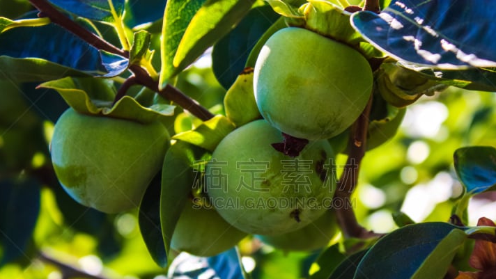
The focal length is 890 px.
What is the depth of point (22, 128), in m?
0.538
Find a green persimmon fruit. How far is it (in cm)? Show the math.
Position in the image: (268, 181)
Opposite edges: (205, 171), (334, 190)
Size in pixels = √((334 - 205)² + (190 - 171)²) = 130 px
Physical size ≈ 5.2 cm
Depth = focal length · physical size / size in pixels = 890 · 5.2 / 130 = 35.6 cm
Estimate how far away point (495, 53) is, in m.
0.276
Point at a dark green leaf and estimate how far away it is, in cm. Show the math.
Position in the image: (177, 184)
Opposite edges: (164, 243), (185, 142)
Size in pixels = √((185 - 164)² + (243 - 142)²) = 103 px
Physical size ≈ 4.2 cm
Depth = focal length · physical size / size in pixels = 890 · 4.2 / 103 = 36.3 cm
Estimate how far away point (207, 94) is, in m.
0.573
